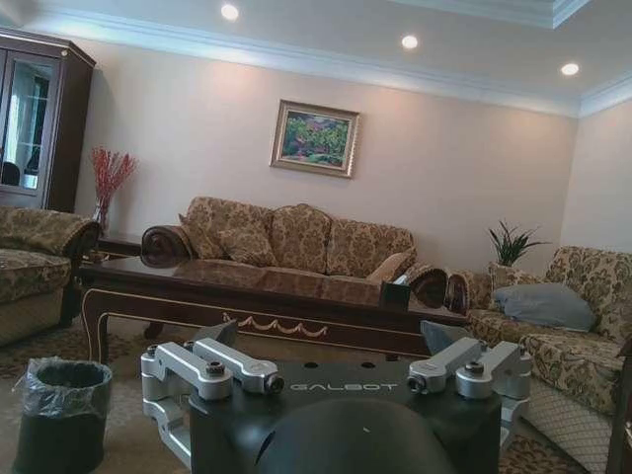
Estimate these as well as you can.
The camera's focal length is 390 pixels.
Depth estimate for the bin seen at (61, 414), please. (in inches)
39.5
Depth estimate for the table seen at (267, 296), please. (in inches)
64.6
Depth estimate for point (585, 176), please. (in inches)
142.2
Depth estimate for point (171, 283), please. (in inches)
63.8
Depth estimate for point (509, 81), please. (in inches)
145.3
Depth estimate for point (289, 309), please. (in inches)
65.5
